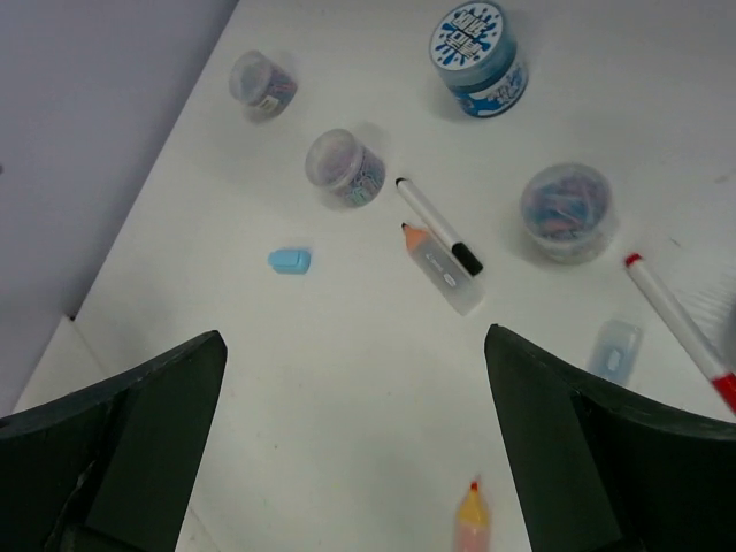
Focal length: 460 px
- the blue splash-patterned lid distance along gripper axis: 27.8cm
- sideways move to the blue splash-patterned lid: right 8.5cm
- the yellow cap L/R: right
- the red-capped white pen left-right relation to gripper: right
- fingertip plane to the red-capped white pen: 9.6cm
